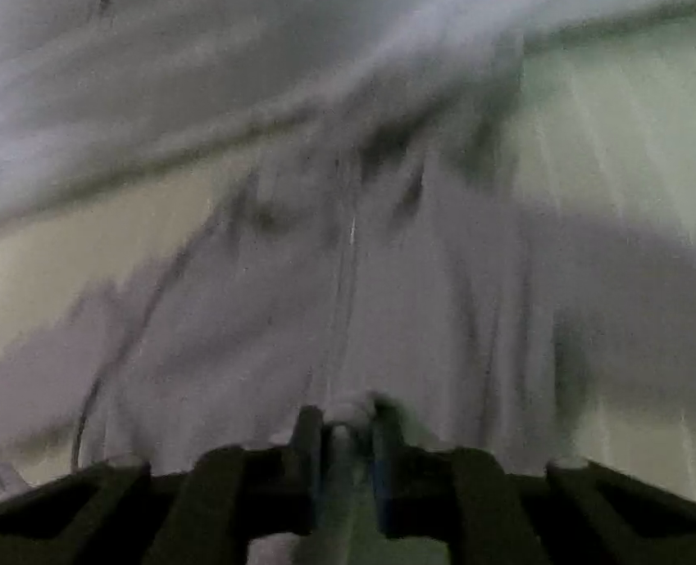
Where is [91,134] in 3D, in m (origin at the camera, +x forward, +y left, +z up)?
(0.635, 0.291, 0.167)

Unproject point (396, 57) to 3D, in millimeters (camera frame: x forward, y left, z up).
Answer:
(515, -43, 199)

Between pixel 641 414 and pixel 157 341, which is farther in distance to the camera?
pixel 157 341

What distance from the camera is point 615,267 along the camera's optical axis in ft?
1.07

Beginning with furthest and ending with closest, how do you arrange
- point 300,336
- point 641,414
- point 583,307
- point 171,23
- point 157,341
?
point 171,23 → point 157,341 → point 300,336 → point 583,307 → point 641,414

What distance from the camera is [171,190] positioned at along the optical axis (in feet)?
2.01

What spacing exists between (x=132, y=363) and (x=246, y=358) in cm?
11.0

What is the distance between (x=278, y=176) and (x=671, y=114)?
1.005ft

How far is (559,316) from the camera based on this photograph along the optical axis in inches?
12.69

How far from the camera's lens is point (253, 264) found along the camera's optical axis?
44.2 cm

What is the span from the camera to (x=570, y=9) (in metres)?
0.44

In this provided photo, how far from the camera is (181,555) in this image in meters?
0.06

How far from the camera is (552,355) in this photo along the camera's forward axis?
303 millimetres

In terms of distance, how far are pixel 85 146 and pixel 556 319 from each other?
1.849 ft

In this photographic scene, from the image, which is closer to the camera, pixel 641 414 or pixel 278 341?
pixel 641 414

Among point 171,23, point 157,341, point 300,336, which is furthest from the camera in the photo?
point 171,23

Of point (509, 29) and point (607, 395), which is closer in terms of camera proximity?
point (607, 395)

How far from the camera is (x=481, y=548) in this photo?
66 millimetres

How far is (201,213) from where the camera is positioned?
0.55 metres

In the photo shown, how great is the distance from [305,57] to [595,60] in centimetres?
26.2

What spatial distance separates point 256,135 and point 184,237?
14.8cm

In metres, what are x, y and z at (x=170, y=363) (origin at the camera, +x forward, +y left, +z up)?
(0.410, 0.123, -0.056)

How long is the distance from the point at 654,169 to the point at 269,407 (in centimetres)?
29.0
